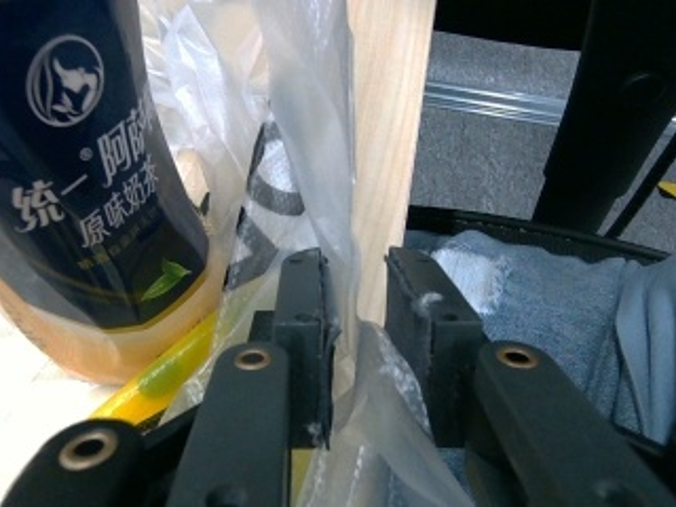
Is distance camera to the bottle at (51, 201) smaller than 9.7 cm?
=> yes
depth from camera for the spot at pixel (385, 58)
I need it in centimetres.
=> Its depth is about 22.6 cm.
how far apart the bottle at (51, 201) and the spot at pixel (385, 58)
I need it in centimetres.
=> I'd say 19.1 cm.
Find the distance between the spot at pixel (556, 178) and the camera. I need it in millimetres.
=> It's about 371 mm away.
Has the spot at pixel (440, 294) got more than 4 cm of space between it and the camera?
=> yes
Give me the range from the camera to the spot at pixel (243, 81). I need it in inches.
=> Depth: 7.5 in.
